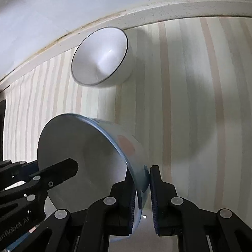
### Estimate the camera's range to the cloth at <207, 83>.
20.1 cm or so.

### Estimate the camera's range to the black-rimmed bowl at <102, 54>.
29.1 cm or so.

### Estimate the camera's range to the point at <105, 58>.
28.9 cm or so.

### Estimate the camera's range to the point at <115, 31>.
24.0 cm or so.

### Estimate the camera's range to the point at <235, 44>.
18.3 cm or so.

